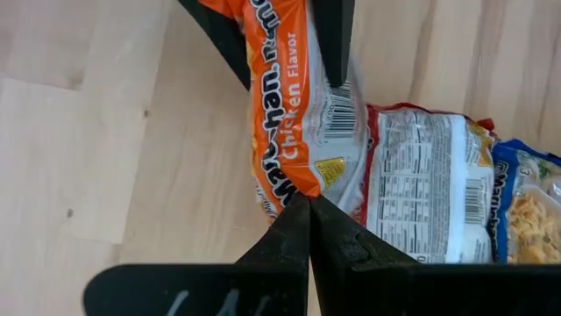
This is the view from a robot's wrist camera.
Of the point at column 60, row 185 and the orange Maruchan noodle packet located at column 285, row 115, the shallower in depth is the orange Maruchan noodle packet located at column 285, row 115.
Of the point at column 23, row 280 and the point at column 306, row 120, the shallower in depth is the point at column 306, row 120.
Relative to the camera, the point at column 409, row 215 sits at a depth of 0.173 m.
